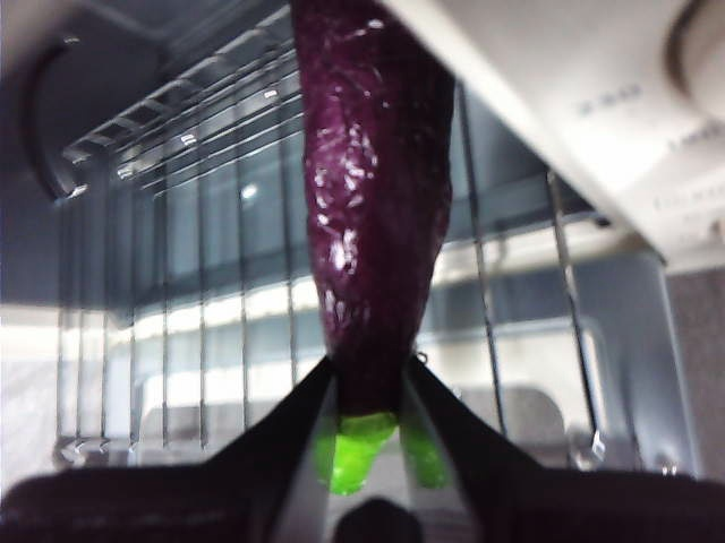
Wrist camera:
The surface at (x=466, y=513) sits 0.07m from the camera.
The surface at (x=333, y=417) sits 0.11m from the camera.
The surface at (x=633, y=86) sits 0.05m from the camera.
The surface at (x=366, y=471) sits 0.13m from the camera.
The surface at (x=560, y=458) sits 0.17m from the camera.
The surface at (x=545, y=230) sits 0.17m from the camera.
